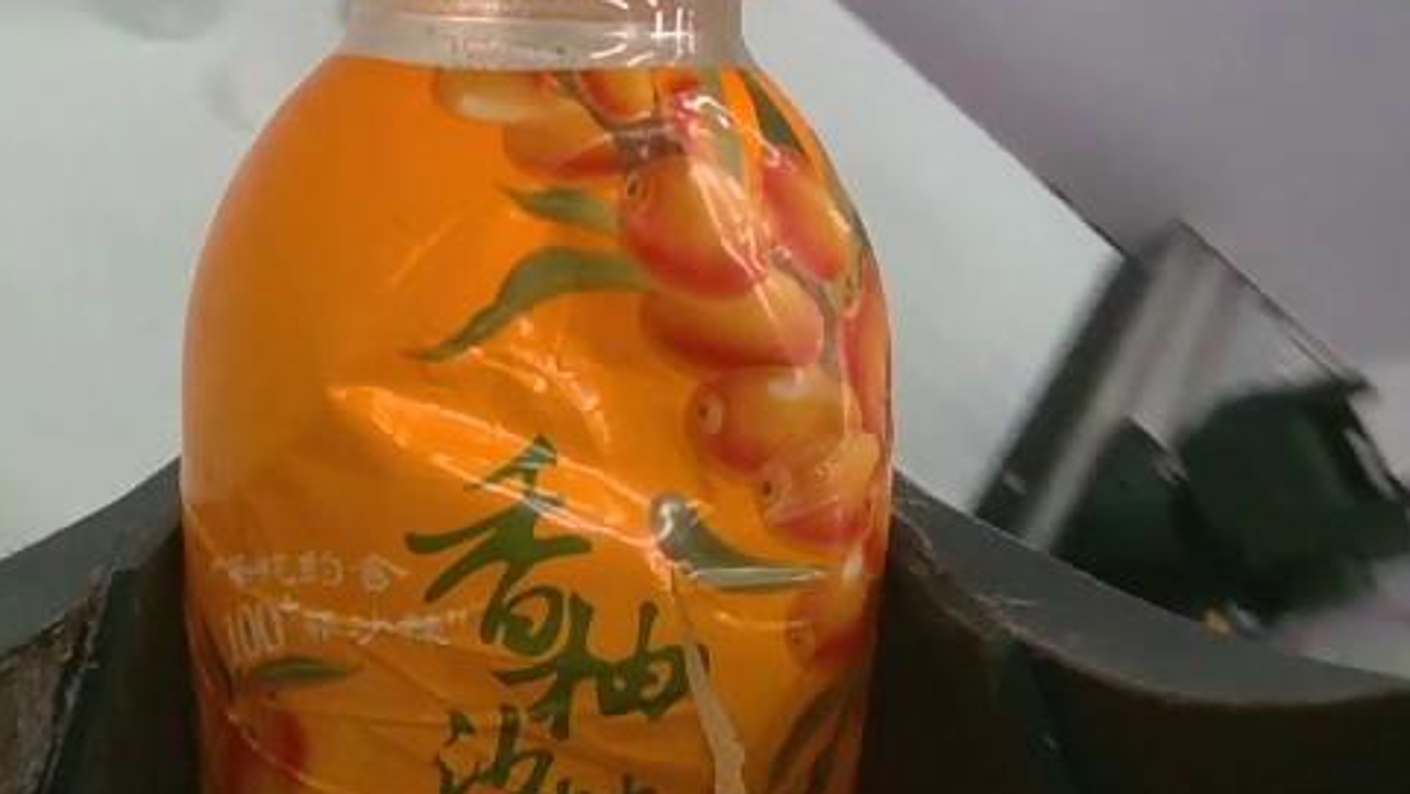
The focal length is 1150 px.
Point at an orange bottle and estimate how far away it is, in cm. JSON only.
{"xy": [537, 467], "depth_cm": 8.5}
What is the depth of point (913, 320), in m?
0.617
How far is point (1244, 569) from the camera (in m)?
0.472
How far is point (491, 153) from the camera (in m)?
0.090
